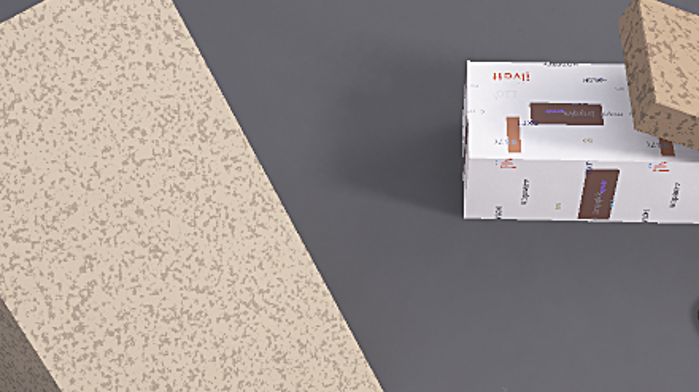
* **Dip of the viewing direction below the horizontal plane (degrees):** 46
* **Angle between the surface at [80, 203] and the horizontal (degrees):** 51
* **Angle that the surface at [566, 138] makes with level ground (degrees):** 0
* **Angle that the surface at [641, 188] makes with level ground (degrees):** 90
